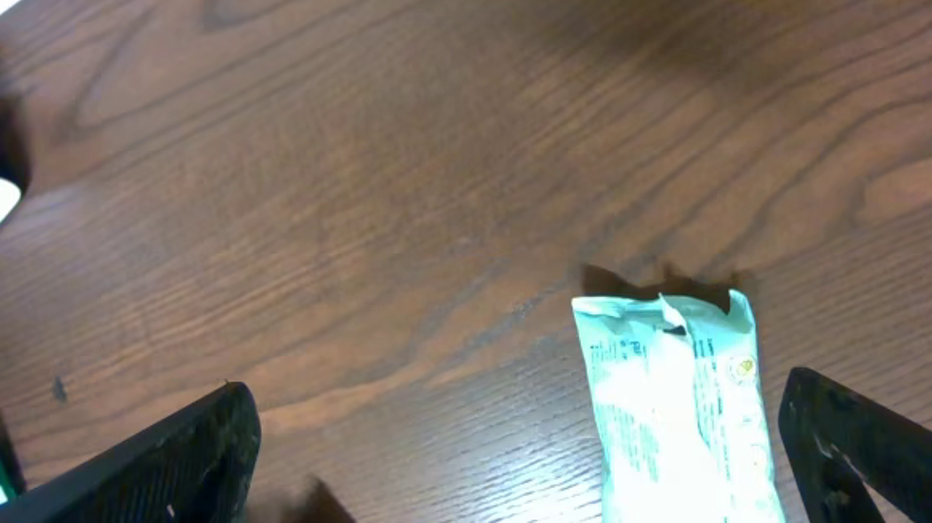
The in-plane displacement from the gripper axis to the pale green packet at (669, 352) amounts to 6.8 cm to the right and 6.7 cm down.
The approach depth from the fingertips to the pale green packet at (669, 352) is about 10.8 cm.
